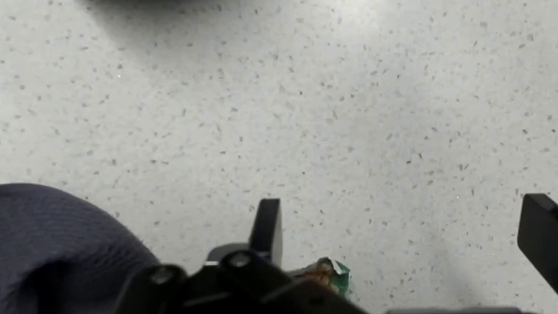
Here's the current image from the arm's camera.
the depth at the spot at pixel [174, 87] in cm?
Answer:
24.0 cm
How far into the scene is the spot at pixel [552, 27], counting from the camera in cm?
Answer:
23.8 cm
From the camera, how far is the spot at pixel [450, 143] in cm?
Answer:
24.2 cm
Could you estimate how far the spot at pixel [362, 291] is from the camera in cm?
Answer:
24.7 cm
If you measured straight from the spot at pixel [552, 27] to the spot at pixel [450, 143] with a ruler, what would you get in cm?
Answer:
8.6 cm
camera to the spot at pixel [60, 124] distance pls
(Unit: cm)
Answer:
24.1 cm
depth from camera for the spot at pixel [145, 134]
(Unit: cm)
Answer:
24.2 cm
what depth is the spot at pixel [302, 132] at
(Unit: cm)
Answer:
24.1 cm
